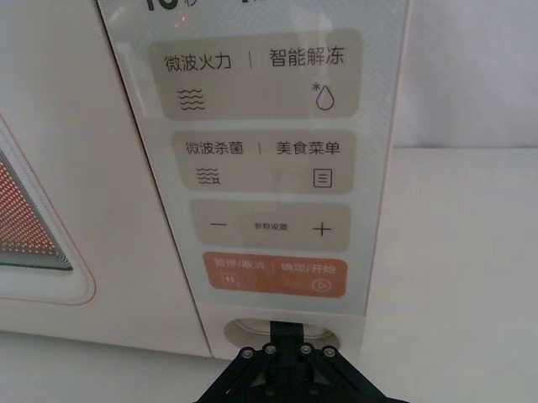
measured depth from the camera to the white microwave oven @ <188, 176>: 11.5 centimeters.
